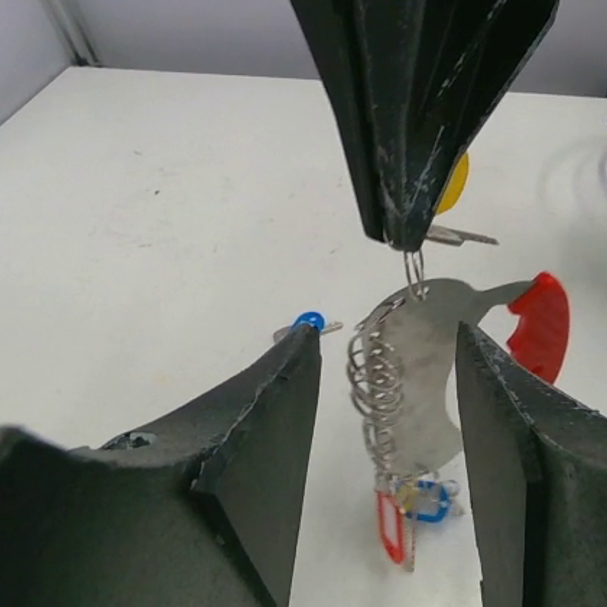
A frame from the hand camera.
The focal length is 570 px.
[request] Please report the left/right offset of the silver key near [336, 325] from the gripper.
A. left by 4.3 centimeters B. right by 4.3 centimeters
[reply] A. left by 4.3 centimeters
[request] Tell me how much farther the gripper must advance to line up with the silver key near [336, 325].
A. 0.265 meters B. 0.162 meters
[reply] B. 0.162 meters
